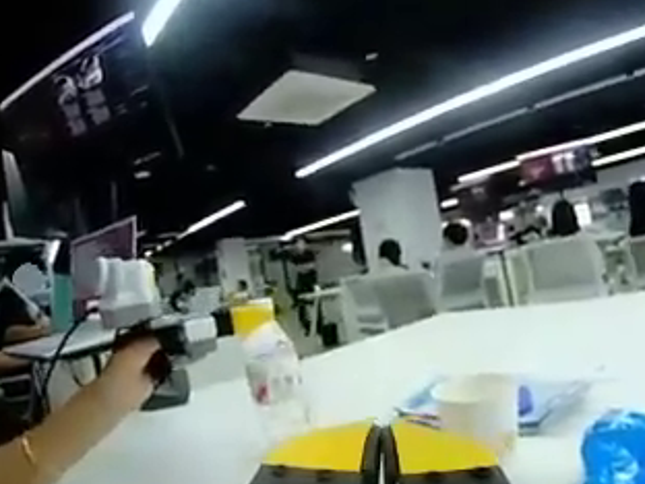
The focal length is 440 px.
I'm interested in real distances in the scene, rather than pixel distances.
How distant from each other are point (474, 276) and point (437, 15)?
2141 millimetres

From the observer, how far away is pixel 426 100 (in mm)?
4696

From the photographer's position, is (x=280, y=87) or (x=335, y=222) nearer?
(x=280, y=87)

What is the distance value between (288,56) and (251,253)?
2657 millimetres

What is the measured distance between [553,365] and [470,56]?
12.816ft

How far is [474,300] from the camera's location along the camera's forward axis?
3377 mm

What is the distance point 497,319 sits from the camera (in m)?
1.037

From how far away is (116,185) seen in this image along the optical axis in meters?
1.026

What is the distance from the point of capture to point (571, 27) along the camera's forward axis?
125.93 inches

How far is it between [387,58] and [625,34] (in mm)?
2308

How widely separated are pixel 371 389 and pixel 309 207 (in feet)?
15.787

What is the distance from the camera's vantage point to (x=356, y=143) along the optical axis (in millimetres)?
5065

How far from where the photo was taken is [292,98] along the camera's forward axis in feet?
13.433

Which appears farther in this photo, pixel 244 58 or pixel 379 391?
pixel 244 58

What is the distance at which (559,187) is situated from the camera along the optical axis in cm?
335.5

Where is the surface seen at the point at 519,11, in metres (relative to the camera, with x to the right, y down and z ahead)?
(1.575, -1.905, 2.986)

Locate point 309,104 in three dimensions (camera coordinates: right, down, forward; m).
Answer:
(-0.153, -1.383, 4.297)

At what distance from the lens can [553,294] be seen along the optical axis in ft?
8.349

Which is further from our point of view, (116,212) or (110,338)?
(116,212)

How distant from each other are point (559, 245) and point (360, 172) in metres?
3.166

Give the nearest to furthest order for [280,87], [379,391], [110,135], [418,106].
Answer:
1. [379,391]
2. [110,135]
3. [280,87]
4. [418,106]

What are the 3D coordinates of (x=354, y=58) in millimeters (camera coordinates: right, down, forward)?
(258, -1625, 3669)

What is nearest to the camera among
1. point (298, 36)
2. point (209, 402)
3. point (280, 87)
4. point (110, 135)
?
point (209, 402)
